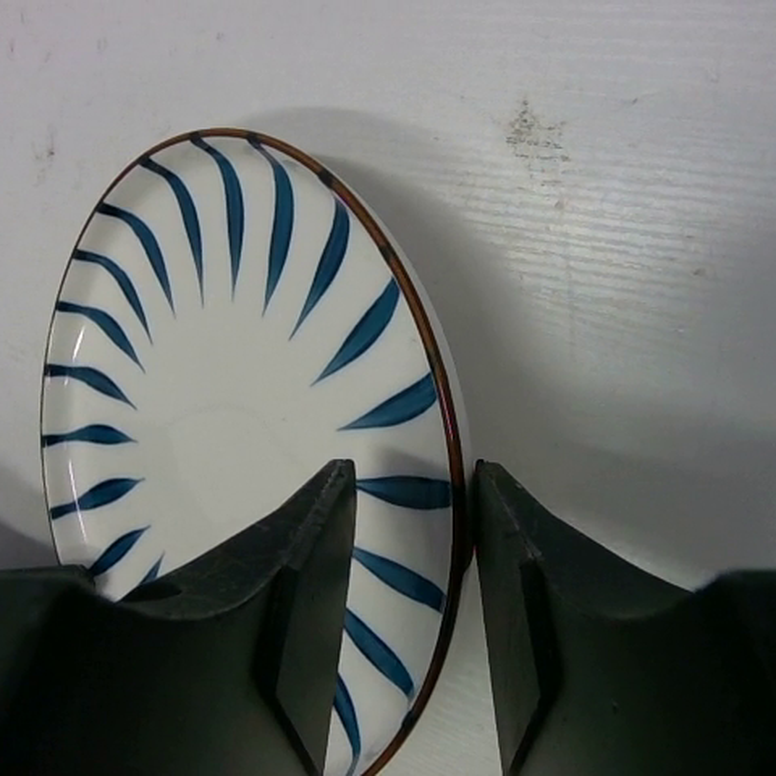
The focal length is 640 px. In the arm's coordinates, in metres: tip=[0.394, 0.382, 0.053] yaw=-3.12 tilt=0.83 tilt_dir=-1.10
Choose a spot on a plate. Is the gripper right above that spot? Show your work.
Plate: pixel (223, 372)
Where the gripper would land: (440, 458)
Gap right in the picture ~ -0.082 m
Gap up in the picture ~ 0.018 m
Picture right, in the arm's axes = (cos(yaw), sin(yaw)) = (cos(-3.12), sin(-3.12)) = (-1.000, -0.022)
Picture up, in the arm's axes = (-sin(yaw), cos(yaw)) = (0.022, -1.000)
Move = gap right * picture right + gap up * picture up = -0.082 * (-1.000, -0.022) + 0.018 * (0.022, -1.000) = (0.082, -0.016) m
Goal = tip + move = (0.394, 0.382) + (0.082, -0.016) = (0.476, 0.366) m
Length of the move = sqrt(0.082**2 + (-0.016)**2) = 0.084 m
Lined up (within 0.02 m)? 0.084 >= 0.02, so no
